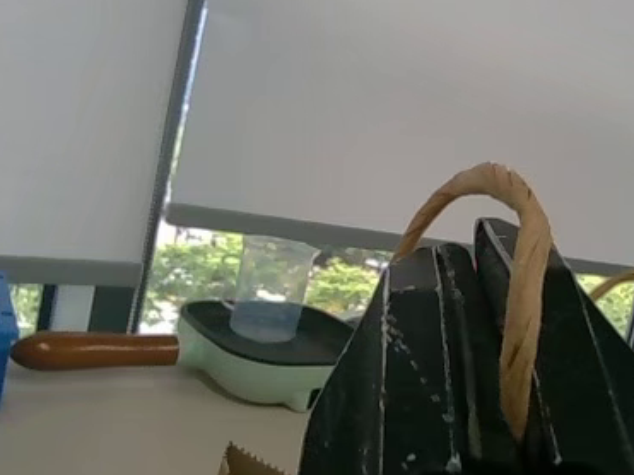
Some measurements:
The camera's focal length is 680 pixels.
The camera sees point column 317, row 313 at a depth of 74.3 cm.
Relative to the camera, point column 233, row 197 sits at a depth of 84.0 cm.
Ranking point column 156, row 366 and point column 535, row 255 by depth, the farther comes out as point column 156, row 366.
As the crow flies, the bag handle seen at column 525, row 296 to point column 60, row 123 is 73.7 cm.
